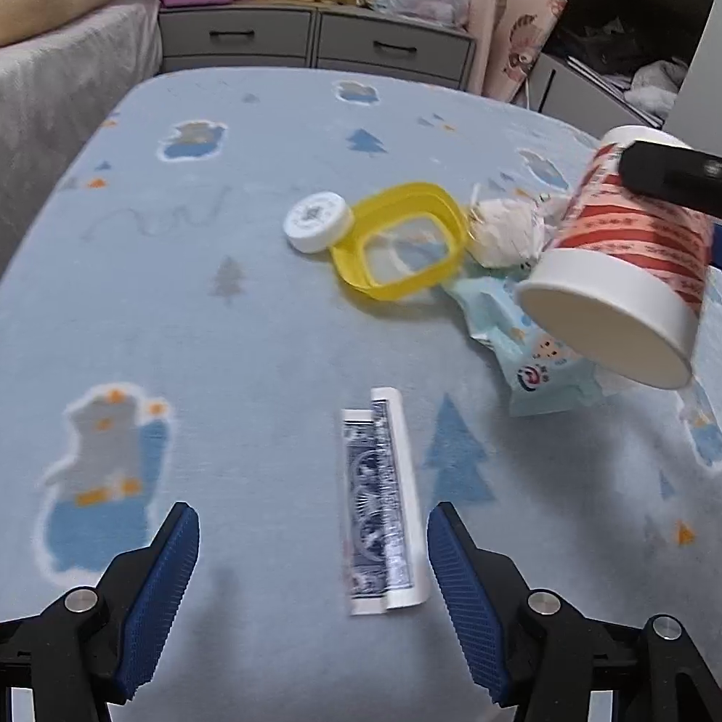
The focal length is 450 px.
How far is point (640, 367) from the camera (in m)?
0.121
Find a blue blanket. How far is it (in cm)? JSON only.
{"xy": [202, 322], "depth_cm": 21.0}
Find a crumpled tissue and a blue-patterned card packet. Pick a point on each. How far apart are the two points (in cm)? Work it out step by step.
Crumpled tissue: pixel (507, 232), depth ~ 18.9 cm
Blue-patterned card packet: pixel (381, 508), depth ~ 16.9 cm
Offset in the image plane ~ 14.1 cm
Depth offset = 18.9 - 16.9 = 2.0 cm
Total distance = sqrt(offset in the image plane**2 + depth offset**2) = sqrt(14.1**2 + 2.0**2) = 14.2 cm
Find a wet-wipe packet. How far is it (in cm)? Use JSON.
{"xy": [536, 359], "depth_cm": 18.5}
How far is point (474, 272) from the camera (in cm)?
21.1
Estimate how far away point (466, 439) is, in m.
0.190
